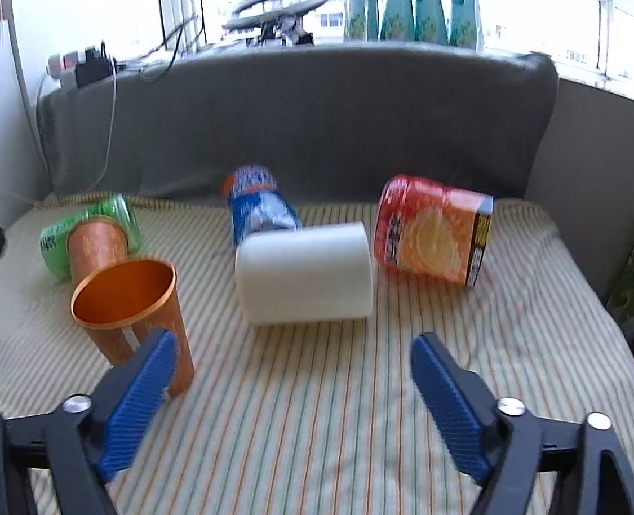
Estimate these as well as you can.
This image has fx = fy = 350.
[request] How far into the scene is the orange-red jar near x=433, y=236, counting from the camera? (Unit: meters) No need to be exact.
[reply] about 0.27 meters
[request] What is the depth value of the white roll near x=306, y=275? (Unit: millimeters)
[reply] about 241 millimeters
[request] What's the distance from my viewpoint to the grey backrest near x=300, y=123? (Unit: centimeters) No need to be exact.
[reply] about 43 centimeters
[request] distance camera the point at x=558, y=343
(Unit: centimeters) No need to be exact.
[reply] about 23 centimeters
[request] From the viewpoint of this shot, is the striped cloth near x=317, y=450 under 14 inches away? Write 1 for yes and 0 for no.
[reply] 1
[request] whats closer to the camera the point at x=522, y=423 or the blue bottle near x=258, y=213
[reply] the point at x=522, y=423
